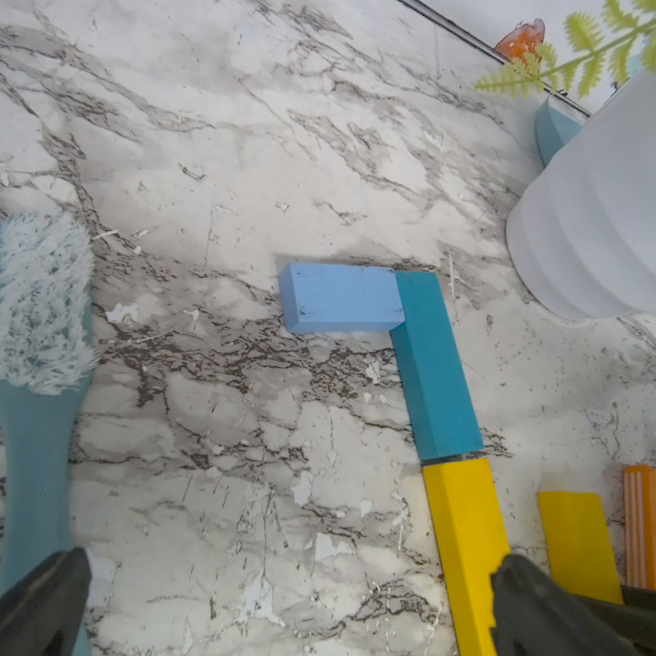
Measured left/right from the fingertips, the plain orange bar @ (653,493) sits 205 mm to the right.
Measured left/right from the fingertips, the teal bar @ (437,398) sits 74 mm to the right.
Looking down the gripper's axis, the fingertips are behind the plain orange bar @ (653,493) by 111 mm.
The distance between the lens and the teal bar @ (437,398) is 207 mm.
